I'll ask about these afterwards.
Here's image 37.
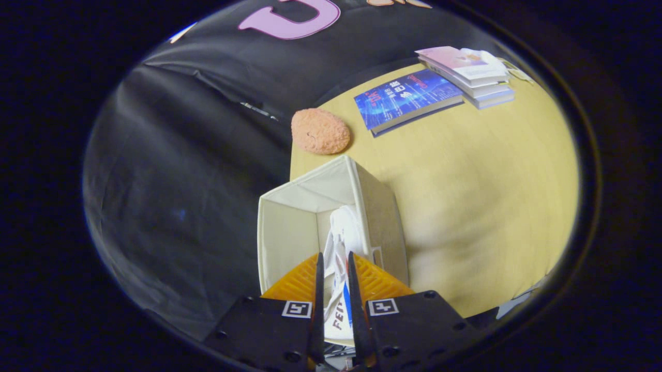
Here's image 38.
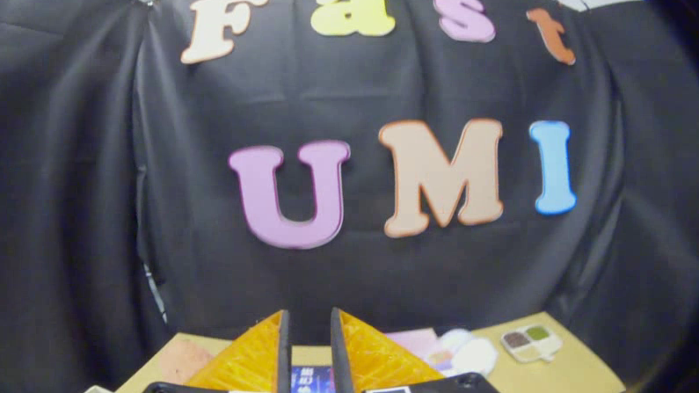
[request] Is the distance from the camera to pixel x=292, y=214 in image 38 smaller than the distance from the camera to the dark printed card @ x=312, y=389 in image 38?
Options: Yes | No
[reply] No
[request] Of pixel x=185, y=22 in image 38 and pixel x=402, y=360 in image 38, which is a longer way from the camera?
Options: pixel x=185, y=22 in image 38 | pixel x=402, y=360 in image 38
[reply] pixel x=185, y=22 in image 38
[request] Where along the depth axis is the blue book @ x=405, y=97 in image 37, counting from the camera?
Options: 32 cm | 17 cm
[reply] 32 cm
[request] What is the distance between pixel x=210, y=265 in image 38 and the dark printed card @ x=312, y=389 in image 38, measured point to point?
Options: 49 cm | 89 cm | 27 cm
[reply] 49 cm
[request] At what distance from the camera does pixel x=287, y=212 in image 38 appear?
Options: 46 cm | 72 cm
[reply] 72 cm
